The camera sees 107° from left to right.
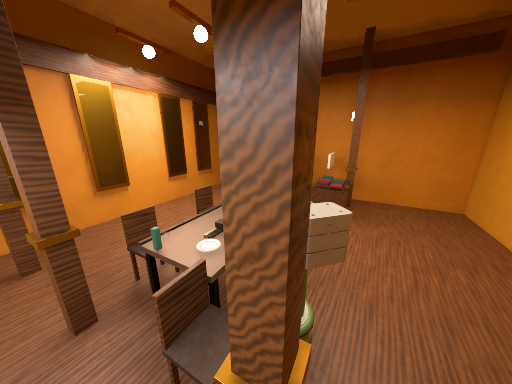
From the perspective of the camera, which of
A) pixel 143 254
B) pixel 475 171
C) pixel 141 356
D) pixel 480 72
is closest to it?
pixel 141 356

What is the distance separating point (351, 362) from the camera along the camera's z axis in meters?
1.56

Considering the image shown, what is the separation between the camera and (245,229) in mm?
460

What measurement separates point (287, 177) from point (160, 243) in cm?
178.5

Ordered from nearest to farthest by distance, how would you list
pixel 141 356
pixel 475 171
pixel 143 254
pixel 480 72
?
pixel 141 356 → pixel 143 254 → pixel 480 72 → pixel 475 171

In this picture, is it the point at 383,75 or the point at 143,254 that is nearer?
the point at 143,254

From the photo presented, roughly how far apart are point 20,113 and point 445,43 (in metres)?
6.54

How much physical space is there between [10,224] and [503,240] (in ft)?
24.09

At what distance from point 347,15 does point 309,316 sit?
193.77 inches

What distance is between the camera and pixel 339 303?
6.950 ft

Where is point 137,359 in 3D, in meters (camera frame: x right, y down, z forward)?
(-0.988, 1.396, 1.589)

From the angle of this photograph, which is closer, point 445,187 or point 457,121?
point 457,121

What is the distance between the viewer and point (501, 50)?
3.71 m

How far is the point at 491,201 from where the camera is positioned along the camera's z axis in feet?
12.10

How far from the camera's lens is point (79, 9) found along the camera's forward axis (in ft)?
11.10

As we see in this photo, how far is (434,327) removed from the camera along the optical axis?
185.0cm

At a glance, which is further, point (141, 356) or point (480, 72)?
point (480, 72)

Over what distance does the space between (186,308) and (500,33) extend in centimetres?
661.9

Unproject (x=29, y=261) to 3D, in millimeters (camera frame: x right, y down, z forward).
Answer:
(-3028, 929, 2549)

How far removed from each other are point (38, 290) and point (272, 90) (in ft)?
11.75

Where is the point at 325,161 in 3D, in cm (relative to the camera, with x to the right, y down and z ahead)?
(210.3, -92.3, 577.0)

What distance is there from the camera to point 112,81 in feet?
12.74

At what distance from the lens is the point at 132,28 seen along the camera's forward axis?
3.98m
